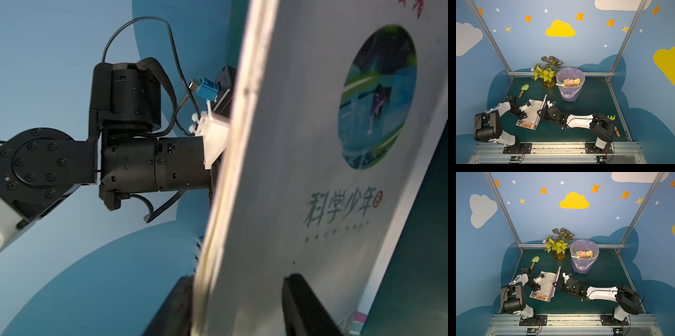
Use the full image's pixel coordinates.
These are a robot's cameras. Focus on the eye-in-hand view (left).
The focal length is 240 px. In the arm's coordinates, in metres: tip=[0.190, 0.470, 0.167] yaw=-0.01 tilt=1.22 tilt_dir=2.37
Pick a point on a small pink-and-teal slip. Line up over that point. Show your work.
Small pink-and-teal slip: pixel (356, 318)
Spot straight below the gripper: (438, 266)
Error right in the image ≈ -0.069 m
Error up in the image ≈ -0.050 m
Image right, in the arm's axes = (cos(yaw), sin(yaw)) = (cos(-0.01), sin(-0.01)) = (1.000, -0.010)
Image up, in the arm's axes = (-sin(yaw), cos(yaw)) = (0.010, 1.000)
Move = error right × image right + error up × image up = -0.069 × (1.000, -0.010) + (-0.050) × (0.010, 1.000) = (-0.070, -0.049) m
New position = tip + move = (0.190, 0.470) + (-0.070, -0.049) = (0.120, 0.421) m
Distance to move = √((-0.070)² + (-0.049)²) = 0.085 m
Lined up already (within 0.02 m)? 0.085 ≥ 0.02, so no
